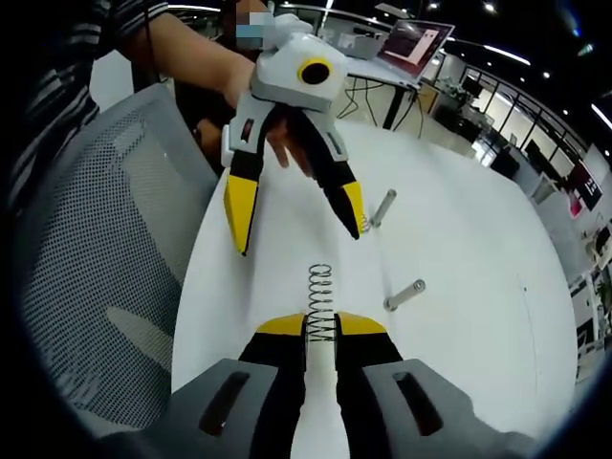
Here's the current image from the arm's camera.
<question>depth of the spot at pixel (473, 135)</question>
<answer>About 323.9 centimeters.</answer>
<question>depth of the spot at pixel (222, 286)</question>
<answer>About 18.2 centimeters.</answer>
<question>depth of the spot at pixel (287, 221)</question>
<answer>About 24.5 centimeters.</answer>
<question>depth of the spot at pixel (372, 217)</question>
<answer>About 27.3 centimeters.</answer>
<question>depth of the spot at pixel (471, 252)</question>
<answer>About 26.6 centimeters.</answer>
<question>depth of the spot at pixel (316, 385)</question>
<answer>About 13.7 centimeters.</answer>
